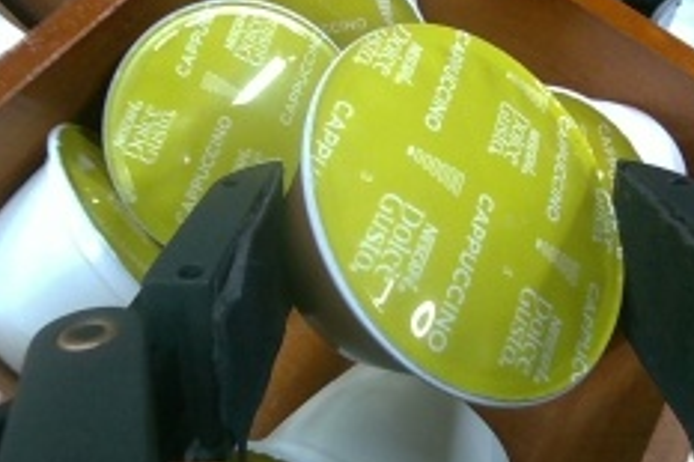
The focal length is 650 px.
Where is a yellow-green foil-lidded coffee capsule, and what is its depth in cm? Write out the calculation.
Pixel: (218, 73)
Edge pixels: (108, 158), (331, 44)
Size in pixels = sqrt((331 - 108)**2 + (158 - 44)**2) = 250 px
Real size ~ 5.0 cm
Distance from the camera = focal length * real size / size in pixels = 650 * 5.0 / 250 = 13.0 cm
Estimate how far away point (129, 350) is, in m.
0.062
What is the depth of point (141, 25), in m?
0.127
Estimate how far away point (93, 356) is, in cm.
6.1
